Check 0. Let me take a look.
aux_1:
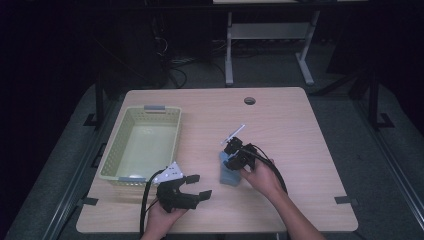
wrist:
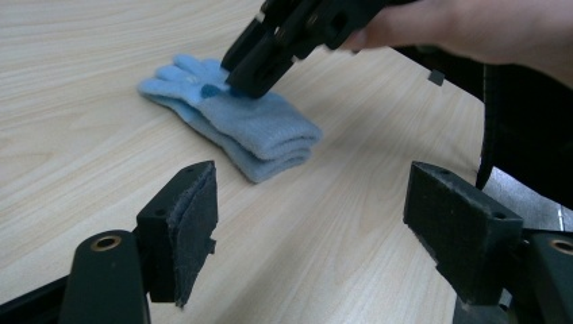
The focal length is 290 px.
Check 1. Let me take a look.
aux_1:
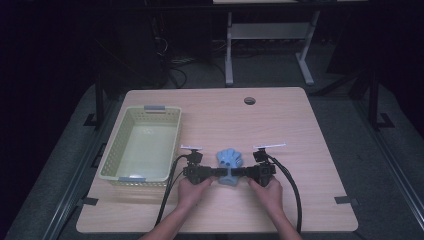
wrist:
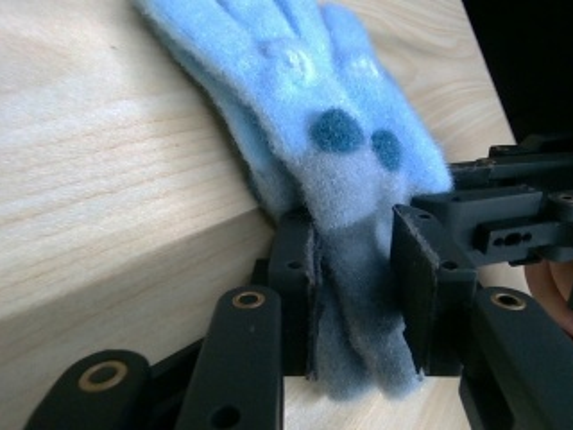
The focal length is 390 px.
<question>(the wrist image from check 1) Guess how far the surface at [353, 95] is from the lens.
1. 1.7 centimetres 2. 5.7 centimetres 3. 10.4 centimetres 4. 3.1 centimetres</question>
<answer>3. 10.4 centimetres</answer>
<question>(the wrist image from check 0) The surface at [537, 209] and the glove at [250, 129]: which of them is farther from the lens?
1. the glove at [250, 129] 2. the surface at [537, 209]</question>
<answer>2. the surface at [537, 209]</answer>
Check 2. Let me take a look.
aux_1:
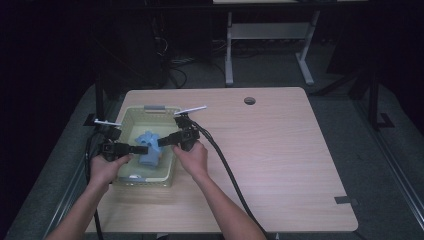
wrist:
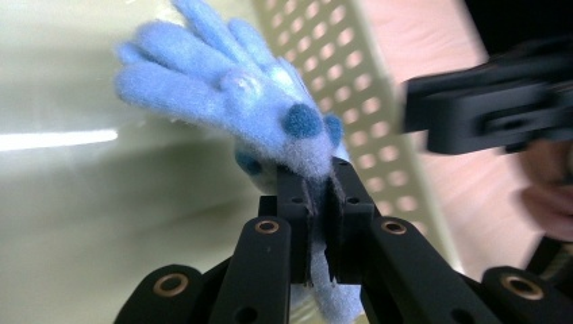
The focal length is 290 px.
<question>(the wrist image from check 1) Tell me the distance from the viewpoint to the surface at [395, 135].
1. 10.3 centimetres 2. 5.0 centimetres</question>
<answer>1. 10.3 centimetres</answer>
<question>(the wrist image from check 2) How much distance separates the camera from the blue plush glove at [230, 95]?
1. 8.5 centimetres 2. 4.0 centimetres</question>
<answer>1. 8.5 centimetres</answer>
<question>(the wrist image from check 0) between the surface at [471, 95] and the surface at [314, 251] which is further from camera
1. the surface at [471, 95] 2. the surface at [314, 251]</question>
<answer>1. the surface at [471, 95]</answer>
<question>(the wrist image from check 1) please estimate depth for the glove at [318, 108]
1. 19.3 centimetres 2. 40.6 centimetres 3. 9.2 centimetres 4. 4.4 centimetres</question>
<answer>3. 9.2 centimetres</answer>
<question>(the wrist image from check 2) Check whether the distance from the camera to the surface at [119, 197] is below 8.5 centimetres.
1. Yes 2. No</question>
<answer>2. No</answer>
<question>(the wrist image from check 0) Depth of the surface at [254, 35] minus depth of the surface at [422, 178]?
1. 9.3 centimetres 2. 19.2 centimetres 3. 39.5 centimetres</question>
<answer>1. 9.3 centimetres</answer>
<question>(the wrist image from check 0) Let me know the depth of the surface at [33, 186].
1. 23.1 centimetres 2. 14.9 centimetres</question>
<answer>2. 14.9 centimetres</answer>
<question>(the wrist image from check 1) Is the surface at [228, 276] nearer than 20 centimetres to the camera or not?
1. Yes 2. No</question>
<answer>1. Yes</answer>
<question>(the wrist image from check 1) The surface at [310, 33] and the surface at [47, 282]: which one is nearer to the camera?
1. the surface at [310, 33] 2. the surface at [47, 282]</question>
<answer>2. the surface at [47, 282]</answer>
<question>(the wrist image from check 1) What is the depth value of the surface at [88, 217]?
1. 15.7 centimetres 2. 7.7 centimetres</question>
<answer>2. 7.7 centimetres</answer>
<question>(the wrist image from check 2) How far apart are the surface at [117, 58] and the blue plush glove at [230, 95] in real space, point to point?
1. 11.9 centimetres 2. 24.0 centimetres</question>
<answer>1. 11.9 centimetres</answer>
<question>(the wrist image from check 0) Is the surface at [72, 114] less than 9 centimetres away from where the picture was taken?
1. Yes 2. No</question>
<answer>2. No</answer>
